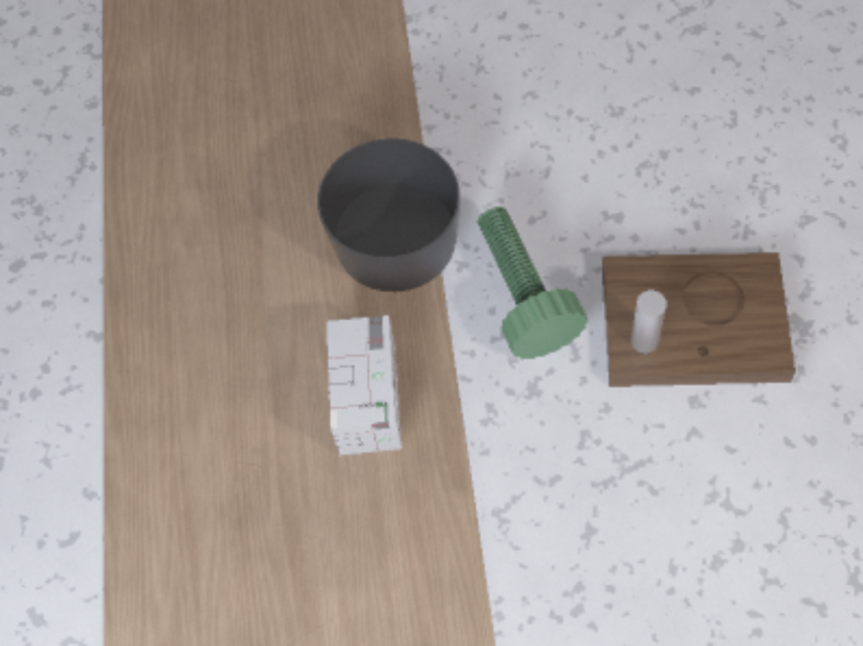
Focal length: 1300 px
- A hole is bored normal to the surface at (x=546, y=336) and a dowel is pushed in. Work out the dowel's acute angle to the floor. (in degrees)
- 0 deg
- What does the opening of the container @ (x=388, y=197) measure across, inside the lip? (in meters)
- 0.08 meters
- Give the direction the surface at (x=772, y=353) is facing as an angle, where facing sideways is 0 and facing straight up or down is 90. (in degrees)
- 90 deg
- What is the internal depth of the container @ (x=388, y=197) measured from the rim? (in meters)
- 0.04 meters
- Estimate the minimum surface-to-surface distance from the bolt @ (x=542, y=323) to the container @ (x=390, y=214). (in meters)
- 0.01 meters
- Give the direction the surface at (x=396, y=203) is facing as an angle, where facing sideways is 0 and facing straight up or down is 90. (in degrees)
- 90 deg
